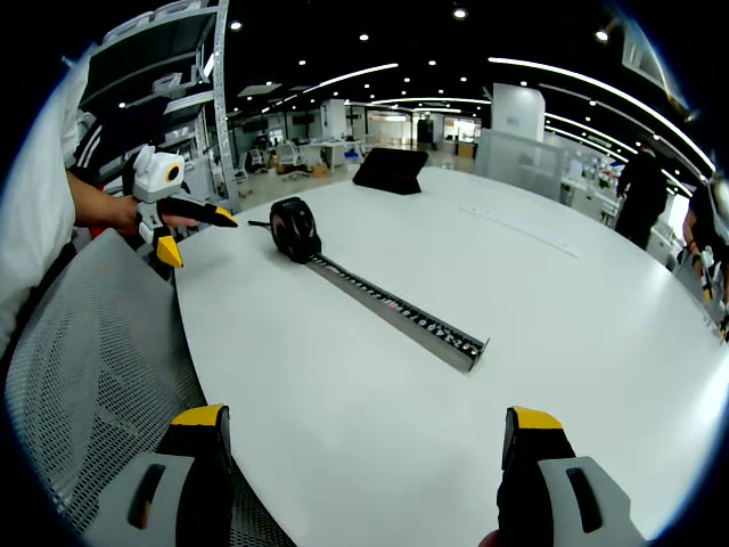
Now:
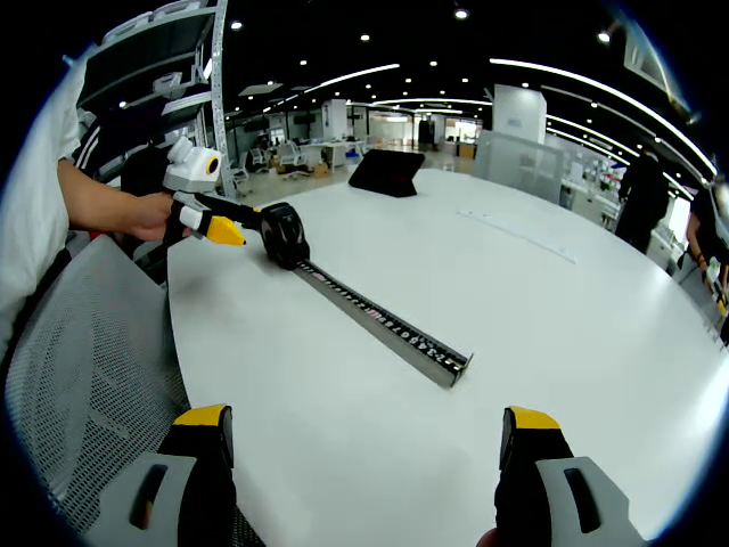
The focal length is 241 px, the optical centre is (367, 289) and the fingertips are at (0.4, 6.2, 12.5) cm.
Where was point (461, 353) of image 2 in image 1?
[477, 338]
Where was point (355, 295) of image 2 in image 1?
[371, 286]
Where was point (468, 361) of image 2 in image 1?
[485, 346]
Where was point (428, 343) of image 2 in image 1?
[445, 330]
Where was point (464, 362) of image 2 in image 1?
[480, 347]
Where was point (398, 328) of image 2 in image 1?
[415, 317]
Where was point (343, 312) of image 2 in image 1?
[359, 303]
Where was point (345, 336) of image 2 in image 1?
[363, 326]
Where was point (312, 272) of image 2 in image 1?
[326, 265]
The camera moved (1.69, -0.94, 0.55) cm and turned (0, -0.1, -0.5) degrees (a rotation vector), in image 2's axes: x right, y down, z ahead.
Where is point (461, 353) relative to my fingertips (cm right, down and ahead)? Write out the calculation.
In image 1: (477, 338)
Lens distortion: too large to triangulate
Estimated depth: about 20.1 cm
Right of the camera: about 8.5 cm
Down from the camera: about 5.8 cm
From the fingertips = (right, down, depth) - fingertips = (8.5, 5.8, 20.1) - (0.4, 6.2, 12.5) = (8.1, -0.4, 7.6) cm
Would the fingertips close on that exact spot? no
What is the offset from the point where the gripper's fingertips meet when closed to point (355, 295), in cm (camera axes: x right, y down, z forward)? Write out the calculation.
In image 1: (371, 286)
Lens distortion: small
With the camera's turn undone = (371, 286) rotated by (0, 0.1, 0.5) degrees = (371, 286)
Shift in x = 371 - 355 = 16 px
Pixels from centre = 371 - 367 = 4 px
Depth = (focal length * move right - pixels from centre * move ahead) / shift = (241 * 1.69 - 4 * 0.55) / 16 = (407.29 - 2.2) / 16 = 405.09 / 16 = 25.3 cm
Right of the camera = (x - centre x) * depth / focal length = (355 - 367) * 25.3 / 241 = -1.3 cm
Down from the camera = (y - centre y) * depth / focal length = (295 - 289) * 25.3 / 241 = 0.6 cm
From the fingertips = (right, down, depth) - fingertips = (-1.3, 0.6, 25.3) - (0.4, 6.2, 12.5) = (-1.7, -5.6, 12.8) cm
Would the fingertips close on that exact spot? no
